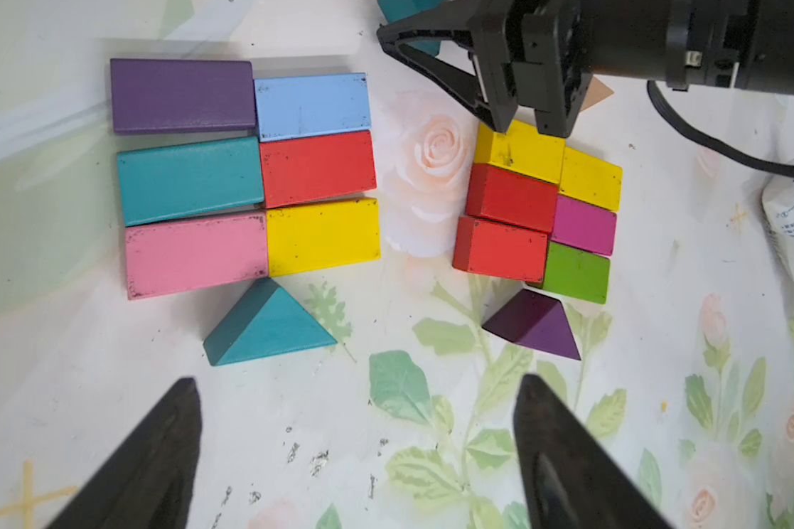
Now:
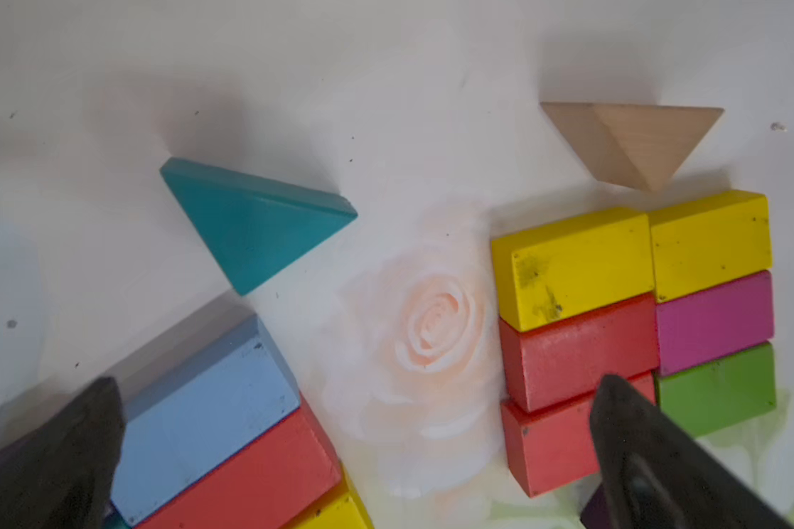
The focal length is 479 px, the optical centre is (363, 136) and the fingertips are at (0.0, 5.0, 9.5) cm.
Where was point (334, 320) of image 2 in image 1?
[390, 107]
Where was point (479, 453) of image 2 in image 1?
[438, 244]
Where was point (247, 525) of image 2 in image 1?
[319, 182]
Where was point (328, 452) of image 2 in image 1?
[372, 169]
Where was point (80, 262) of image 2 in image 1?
out of view
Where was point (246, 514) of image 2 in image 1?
[321, 175]
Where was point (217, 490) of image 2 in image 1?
[312, 149]
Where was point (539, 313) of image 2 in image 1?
[500, 158]
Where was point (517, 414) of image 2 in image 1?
[472, 216]
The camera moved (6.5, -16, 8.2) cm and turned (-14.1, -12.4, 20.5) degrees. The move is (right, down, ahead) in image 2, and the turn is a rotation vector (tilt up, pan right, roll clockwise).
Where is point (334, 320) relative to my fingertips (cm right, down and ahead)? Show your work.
Same point in image 1: (390, 107)
Lens distortion: small
Corrected for the turn = (390, 107) rotated by (14.1, 12.4, -20.5) degrees = (464, -45)
Parallax in y = -45 - 320 = -365 px
Pixels from centre = -45 - 136 = -181 px
Depth = (focal length * move down - pixels from centre * move ahead) / parallax = (479 * (-16) - (-181) * 8.2) / (-365) = (-7664 - (-1484.2)) / (-365) = -6179.8 / (-365) = 16.9 cm
Right of the camera ~ -1.0 cm
Down from the camera ~ 6.1 cm
Offset = (right, down, depth) - fingertips = (-1.0, 6.1, 16.9) - (0.0, 5.0, 9.5) = (-1.0, 1.1, 7.4) cm
Between the fingers? no
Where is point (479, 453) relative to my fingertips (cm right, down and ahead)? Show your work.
Same point in image 1: (438, 244)
Lens distortion: small
Corrected for the turn = (438, 244) rotated by (14.1, 12.4, -20.5) degrees = (560, 76)
Parallax in y = 76 - 453 = -377 px
Pixels from centre = 76 - 136 = -60 px
Depth = (focal length * move down - pixels from centre * move ahead) / parallax = (479 * (-16) - (-60) * 8.2) / (-377) = (-7664 - (-492)) / (-377) = -7172 / (-377) = 19.0 cm
Right of the camera ~ 4.6 cm
Down from the camera ~ 11.8 cm
Offset = (right, down, depth) - fingertips = (4.6, 11.8, 19.0) - (0.0, 5.0, 9.5) = (4.6, 6.8, 9.5) cm
Between the fingers? no
